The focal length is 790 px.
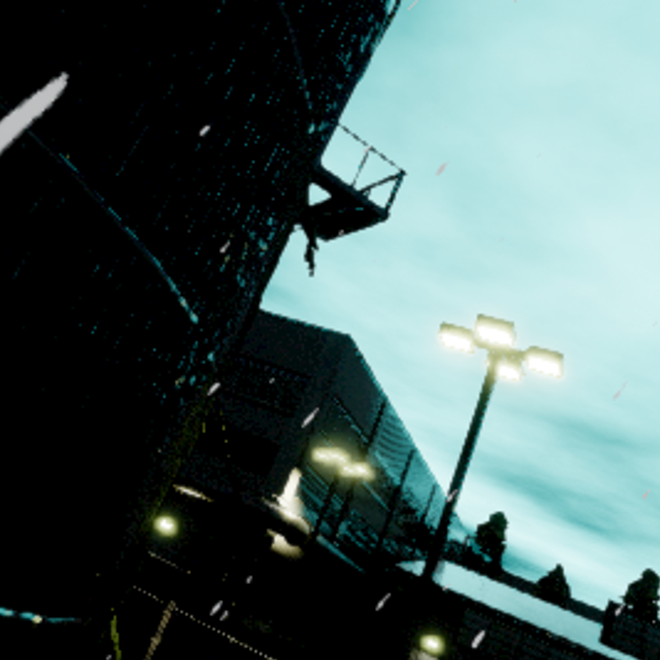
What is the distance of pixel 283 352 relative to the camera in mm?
36995

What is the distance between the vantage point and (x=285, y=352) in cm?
3694

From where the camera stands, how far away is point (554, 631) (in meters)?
38.8

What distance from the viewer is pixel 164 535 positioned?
116 ft

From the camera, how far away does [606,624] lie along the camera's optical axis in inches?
1598

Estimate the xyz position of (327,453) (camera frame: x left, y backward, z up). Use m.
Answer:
(0.22, -34.16, -5.24)

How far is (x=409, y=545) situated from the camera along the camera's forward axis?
179 ft

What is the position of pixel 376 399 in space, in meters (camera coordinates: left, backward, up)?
(-2.29, -42.23, -3.73)

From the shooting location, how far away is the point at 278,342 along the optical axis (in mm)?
37293

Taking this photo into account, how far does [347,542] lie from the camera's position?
43.3 meters

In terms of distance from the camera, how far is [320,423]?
35564 millimetres
